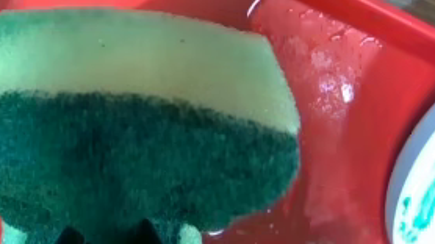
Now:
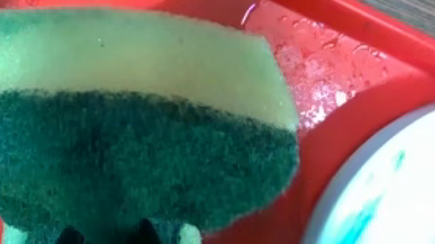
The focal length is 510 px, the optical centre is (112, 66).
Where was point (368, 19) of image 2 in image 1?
[375, 11]
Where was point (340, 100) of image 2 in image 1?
[346, 93]
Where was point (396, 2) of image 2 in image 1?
out of view
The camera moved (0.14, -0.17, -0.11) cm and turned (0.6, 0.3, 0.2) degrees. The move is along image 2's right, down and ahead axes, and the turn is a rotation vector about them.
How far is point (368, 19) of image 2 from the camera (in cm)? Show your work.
Same point in image 1: (375, 11)
Lens distortion: small
Corrected for the turn = (375, 11) rotated by (-0.6, -0.3, -0.2) degrees = (371, 16)
Parallax in x = 371 − 368 = 3 px, too small to triangulate
Depth by eye ≈ 24.6 cm
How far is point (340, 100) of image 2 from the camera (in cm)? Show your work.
Same point in image 1: (346, 93)
Lens distortion: small
Corrected for the turn = (346, 93) rotated by (-0.6, -0.3, -0.2) degrees = (343, 97)
Parallax in x = 343 − 340 = 3 px, too small to triangulate
Depth by eye ≈ 26.7 cm
